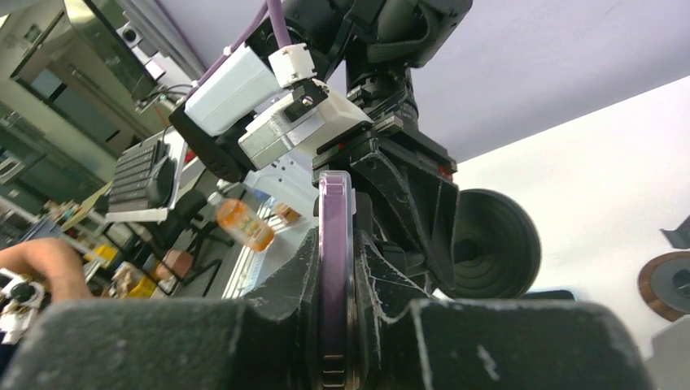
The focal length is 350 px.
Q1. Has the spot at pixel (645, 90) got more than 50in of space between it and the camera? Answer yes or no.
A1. No.

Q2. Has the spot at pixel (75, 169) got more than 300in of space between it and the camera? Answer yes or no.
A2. No.

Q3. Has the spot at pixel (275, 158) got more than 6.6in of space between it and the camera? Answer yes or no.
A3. Yes.

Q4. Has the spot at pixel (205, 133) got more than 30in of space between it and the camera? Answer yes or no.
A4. No.

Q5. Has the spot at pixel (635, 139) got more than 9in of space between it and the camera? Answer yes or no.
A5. Yes.

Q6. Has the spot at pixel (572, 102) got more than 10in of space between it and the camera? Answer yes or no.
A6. Yes.

